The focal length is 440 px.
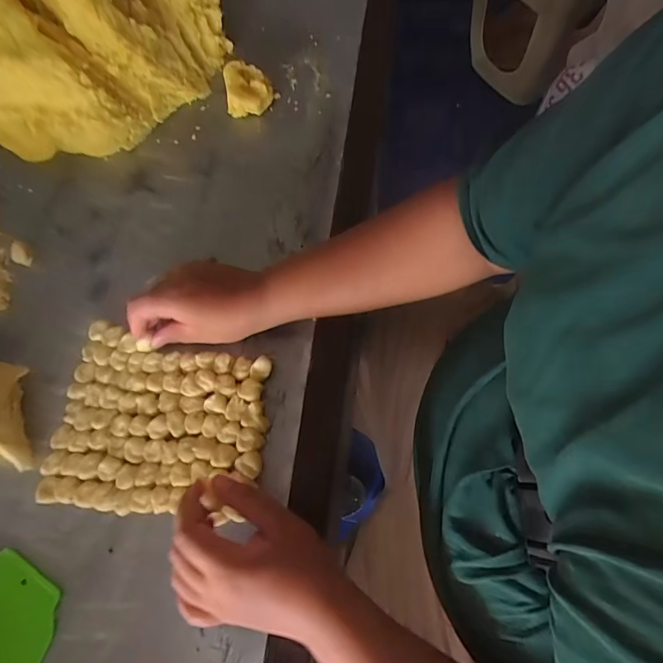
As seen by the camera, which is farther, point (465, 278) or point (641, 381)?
point (465, 278)

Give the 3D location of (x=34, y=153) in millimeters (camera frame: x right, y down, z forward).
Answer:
(-353, -212, 526)

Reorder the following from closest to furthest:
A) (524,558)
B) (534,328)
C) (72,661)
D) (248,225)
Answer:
(534,328) → (524,558) → (72,661) → (248,225)

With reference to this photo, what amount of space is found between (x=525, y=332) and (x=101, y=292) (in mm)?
418

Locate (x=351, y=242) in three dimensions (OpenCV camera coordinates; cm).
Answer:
(1.7, -7.8, 38.6)

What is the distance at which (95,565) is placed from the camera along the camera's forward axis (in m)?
0.39

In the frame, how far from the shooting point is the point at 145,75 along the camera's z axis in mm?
523

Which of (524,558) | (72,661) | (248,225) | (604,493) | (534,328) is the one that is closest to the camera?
(604,493)

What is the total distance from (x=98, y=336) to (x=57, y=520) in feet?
0.57

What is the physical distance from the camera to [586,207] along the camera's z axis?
23.2cm

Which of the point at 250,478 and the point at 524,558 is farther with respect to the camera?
the point at 250,478

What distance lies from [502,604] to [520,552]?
3.9 cm

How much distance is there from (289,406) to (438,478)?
0.15m

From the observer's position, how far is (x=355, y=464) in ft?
3.40

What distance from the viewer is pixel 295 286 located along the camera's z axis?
39.9cm

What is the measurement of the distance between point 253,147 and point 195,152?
0.07m

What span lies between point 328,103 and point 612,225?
1.376ft

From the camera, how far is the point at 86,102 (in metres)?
0.50

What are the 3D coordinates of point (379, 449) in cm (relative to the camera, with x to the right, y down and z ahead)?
(5.5, 13.5, 50.7)

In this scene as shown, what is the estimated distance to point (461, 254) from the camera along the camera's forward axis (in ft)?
1.27

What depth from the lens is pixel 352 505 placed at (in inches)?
40.09

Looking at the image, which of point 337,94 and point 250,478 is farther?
point 337,94

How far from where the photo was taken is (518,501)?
296 millimetres
